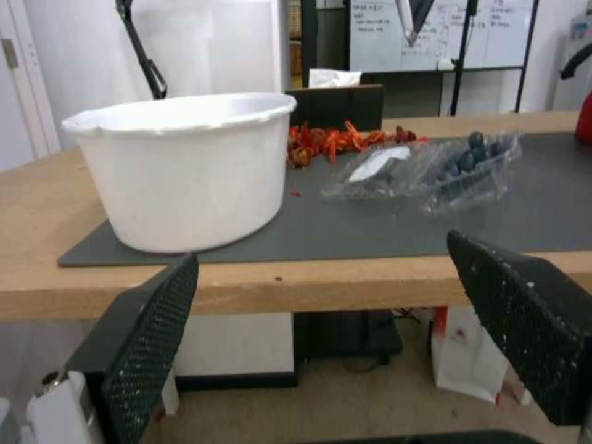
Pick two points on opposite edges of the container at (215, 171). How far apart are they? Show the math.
Real size ≈ 17.6 cm
Opposite edges: (95, 184), (285, 164)
Size in pixels = √((285 − 95)² + (184 − 164)²) = 191 px
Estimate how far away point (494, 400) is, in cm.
106.5
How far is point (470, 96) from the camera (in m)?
2.733
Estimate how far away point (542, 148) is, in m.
0.528
